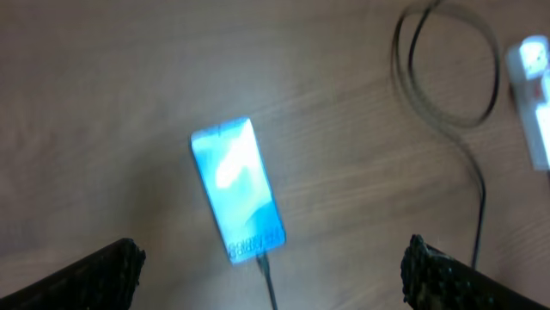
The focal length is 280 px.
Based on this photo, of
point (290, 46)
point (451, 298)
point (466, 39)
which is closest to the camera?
point (451, 298)

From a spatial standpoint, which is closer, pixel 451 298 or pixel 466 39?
pixel 451 298

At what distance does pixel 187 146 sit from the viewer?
12.97 inches

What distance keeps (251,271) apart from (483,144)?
0.407 m

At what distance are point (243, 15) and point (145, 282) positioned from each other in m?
0.341

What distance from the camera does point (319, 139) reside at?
37.2 cm

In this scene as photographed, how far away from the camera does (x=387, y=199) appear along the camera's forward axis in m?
0.394

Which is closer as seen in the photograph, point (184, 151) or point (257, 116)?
point (184, 151)

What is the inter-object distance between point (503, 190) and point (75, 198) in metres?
0.603

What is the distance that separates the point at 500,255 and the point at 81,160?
60.7cm

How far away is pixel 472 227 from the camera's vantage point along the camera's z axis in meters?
0.429

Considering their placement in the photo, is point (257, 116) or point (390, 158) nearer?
point (257, 116)

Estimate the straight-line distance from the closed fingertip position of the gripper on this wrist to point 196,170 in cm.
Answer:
25.3

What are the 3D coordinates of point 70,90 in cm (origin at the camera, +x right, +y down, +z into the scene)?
(-22.4, -7.1, 30.2)

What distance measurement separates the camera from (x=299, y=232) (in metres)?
0.359

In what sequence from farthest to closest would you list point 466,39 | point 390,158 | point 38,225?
point 466,39
point 390,158
point 38,225

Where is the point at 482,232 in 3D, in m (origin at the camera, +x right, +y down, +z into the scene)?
(0.324, 0.121, 0.433)

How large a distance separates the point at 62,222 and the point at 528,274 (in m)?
0.672

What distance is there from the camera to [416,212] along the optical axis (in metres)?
0.404

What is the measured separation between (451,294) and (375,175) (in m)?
0.329

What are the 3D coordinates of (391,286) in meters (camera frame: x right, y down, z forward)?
(0.162, 0.183, 0.389)

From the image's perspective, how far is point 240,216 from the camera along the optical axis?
0.333 metres

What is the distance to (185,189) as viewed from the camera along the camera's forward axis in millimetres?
327

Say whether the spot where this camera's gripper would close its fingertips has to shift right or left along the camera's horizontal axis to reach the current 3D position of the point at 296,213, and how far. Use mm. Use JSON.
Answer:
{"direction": "right", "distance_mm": 28}

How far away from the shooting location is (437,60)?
42.7 centimetres

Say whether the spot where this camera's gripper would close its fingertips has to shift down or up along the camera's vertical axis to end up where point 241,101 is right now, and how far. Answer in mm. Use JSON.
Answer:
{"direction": "up", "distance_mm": 101}

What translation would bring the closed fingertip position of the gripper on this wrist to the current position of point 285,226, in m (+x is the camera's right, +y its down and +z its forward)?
(0.014, 0.057, 0.260)
